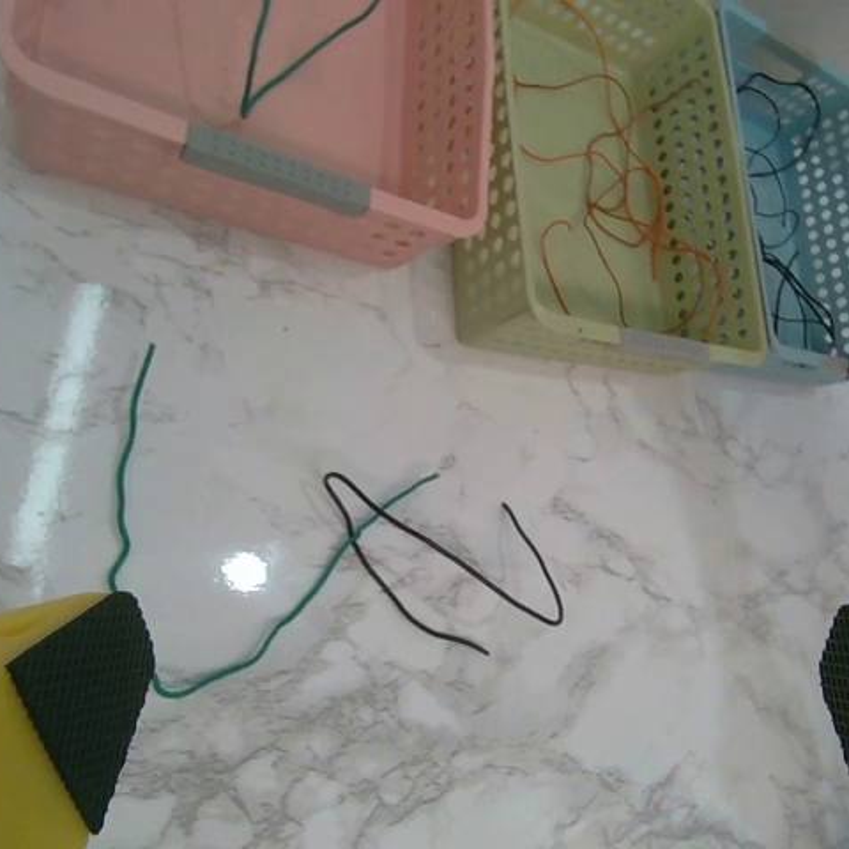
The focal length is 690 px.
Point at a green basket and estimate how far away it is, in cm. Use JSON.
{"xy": [662, 43], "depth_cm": 54.7}
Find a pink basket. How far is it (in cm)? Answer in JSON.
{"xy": [359, 163], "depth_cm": 40.7}
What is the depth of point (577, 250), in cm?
49.9
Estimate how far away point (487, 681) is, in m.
0.392
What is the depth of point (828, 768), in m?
0.556
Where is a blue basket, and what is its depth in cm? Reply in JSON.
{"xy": [830, 310], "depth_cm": 64.7}
